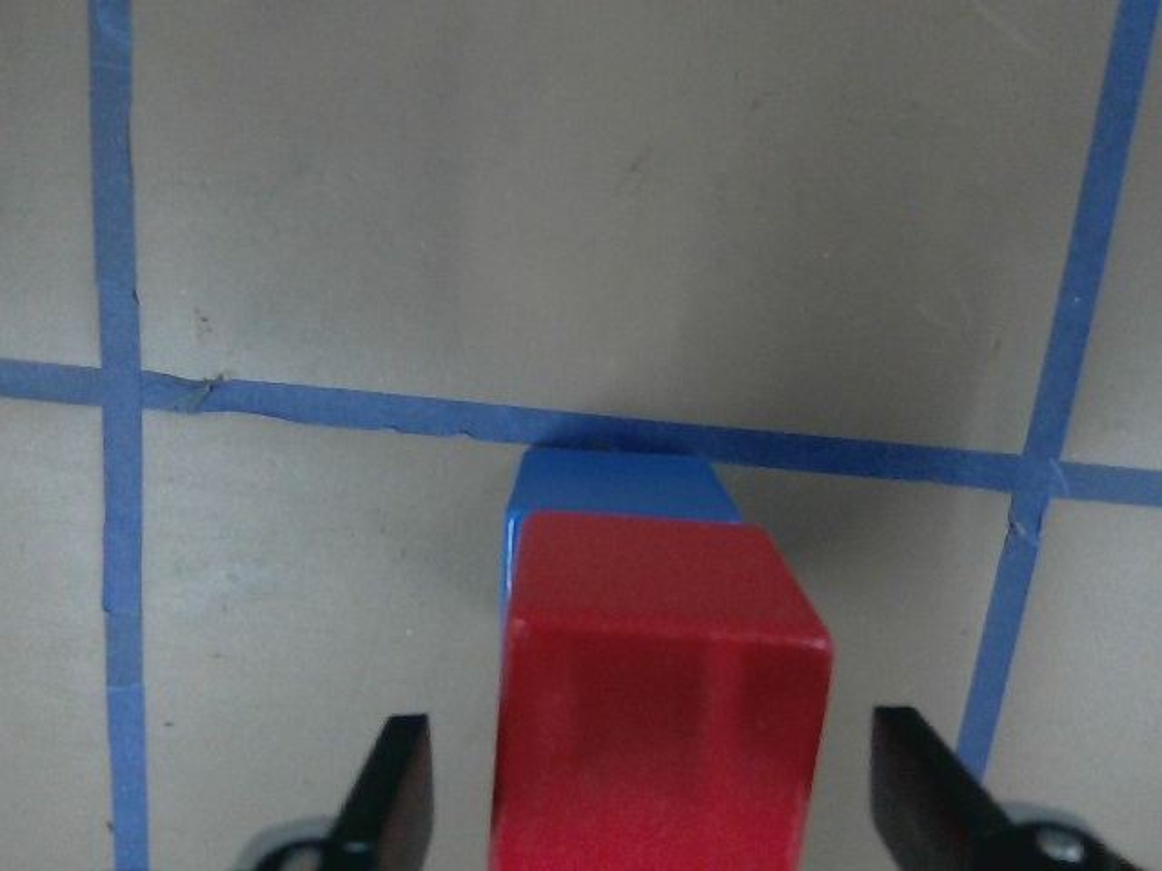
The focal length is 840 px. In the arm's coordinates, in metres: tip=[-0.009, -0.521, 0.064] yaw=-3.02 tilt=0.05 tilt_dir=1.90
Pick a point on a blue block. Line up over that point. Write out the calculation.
Blue block: pixel (618, 489)
Spot straight below the gripper: (646, 739)
Error right in the image ≈ -0.003 m
Error up in the image ≈ 0.041 m
Image right, in the arm's axes = (cos(yaw), sin(yaw)) = (cos(-3.02), sin(-3.02)) = (-0.993, -0.121)
Image up, in the arm's axes = (-sin(yaw), cos(yaw)) = (0.121, -0.993)
Move = error right * image right + error up * image up = -0.003 * (-0.993, -0.121) + 0.041 * (0.121, -0.993) = (0.008, -0.040) m
Target = tip + move = (-0.009, -0.521) + (0.008, -0.040) = (-0.001, -0.561) m
Length of the move = sqrt(0.008^2 + (-0.040)^2) = 0.041 m
Lined up already (within 0.02 m)? 0.041 >= 0.02, so no
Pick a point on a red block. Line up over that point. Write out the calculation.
Red block: pixel (661, 688)
Spot straight below the gripper: (646, 739)
Error right in the image ≈ 0.000 m
Error up in the image ≈ 0.026 m
Image right, in the arm's axes = (cos(yaw), sin(yaw)) = (cos(-3.02), sin(-3.02)) = (-0.993, -0.121)
Image up, in the arm's axes = (-sin(yaw), cos(yaw)) = (0.121, -0.993)
Move = error right * image right + error up * image up = 0.000 * (-0.993, -0.121) + 0.026 * (0.121, -0.993) = (0.003, -0.026) m
Target = tip + move = (-0.009, -0.521) + (0.003, -0.026) = (-0.006, -0.547) m
Length of the move = sqrt(0.003^2 + (-0.026)^2) = 0.026 m
Lined up already (within 0.02 m)? 0.026 >= 0.02, so no
